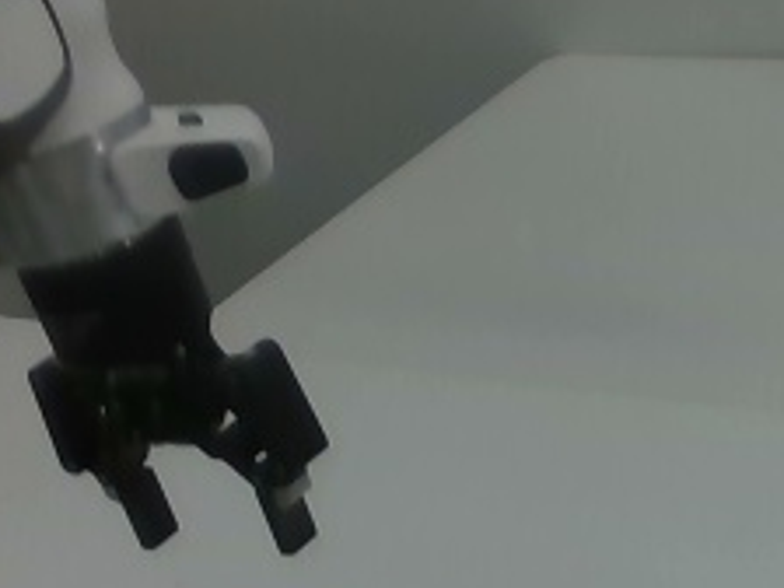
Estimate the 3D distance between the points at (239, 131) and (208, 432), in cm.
13.9
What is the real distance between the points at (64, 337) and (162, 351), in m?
0.043
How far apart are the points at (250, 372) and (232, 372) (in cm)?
0.8
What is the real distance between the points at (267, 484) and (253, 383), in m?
0.053
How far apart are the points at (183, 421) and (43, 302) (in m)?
0.081
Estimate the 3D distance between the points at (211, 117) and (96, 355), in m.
0.118
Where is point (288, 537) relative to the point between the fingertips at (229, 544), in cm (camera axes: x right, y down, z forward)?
3.6, -0.4, -3.7
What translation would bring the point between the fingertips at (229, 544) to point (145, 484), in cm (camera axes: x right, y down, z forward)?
-4.3, -2.9, 1.1
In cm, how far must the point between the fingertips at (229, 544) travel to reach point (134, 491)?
5.4
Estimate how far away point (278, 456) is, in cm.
95.9
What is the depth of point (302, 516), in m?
0.993
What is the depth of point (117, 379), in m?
0.986
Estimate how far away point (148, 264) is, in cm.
93.5
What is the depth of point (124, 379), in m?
0.983
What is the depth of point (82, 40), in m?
0.892
